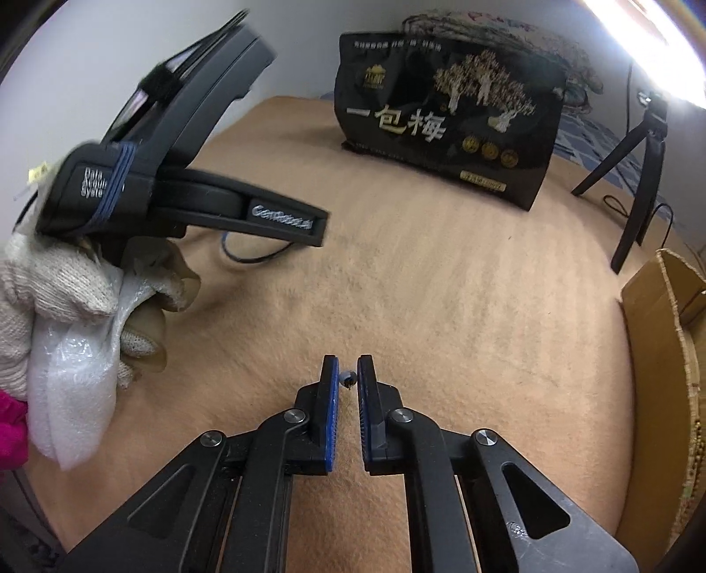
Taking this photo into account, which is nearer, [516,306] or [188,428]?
[188,428]

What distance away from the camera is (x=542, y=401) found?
0.390 feet

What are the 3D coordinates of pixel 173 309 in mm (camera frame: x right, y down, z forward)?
(-89, 8, 117)

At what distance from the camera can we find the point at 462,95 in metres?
0.185

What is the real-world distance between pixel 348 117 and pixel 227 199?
0.792 feet

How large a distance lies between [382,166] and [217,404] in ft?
0.857

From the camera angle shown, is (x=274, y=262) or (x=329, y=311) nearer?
(x=329, y=311)

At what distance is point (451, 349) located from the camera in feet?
0.477

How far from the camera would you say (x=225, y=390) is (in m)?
0.139

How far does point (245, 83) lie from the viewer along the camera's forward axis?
82 millimetres

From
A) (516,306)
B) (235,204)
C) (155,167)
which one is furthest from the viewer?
(516,306)

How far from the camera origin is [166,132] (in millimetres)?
62

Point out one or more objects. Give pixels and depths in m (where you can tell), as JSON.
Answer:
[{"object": "bangle", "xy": [241, 259]}, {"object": "black tripod", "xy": [648, 176]}, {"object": "clear plastic bag", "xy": [75, 375]}, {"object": "cardboard box", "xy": [662, 318]}, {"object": "black snack bag", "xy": [446, 119], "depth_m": 0.209}]

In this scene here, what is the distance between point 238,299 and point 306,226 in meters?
0.085

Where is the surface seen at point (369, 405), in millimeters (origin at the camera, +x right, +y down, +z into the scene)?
(7, 36, 82)

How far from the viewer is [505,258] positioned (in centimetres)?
18.3

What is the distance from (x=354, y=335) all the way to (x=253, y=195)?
0.095 m

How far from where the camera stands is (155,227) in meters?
0.078
